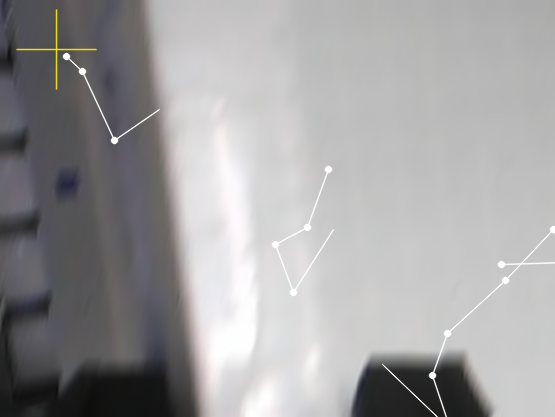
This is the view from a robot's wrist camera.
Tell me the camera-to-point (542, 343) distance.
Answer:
Around 34.4 cm
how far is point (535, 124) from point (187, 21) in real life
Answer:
Around 26.9 cm
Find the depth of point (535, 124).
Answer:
Around 34.4 cm
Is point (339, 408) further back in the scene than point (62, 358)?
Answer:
No
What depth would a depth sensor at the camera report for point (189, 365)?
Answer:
Around 9.6 cm
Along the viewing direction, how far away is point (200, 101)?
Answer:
Around 9.7 cm
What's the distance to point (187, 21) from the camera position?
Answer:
Around 9.7 cm
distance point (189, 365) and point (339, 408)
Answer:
Around 1.6 cm
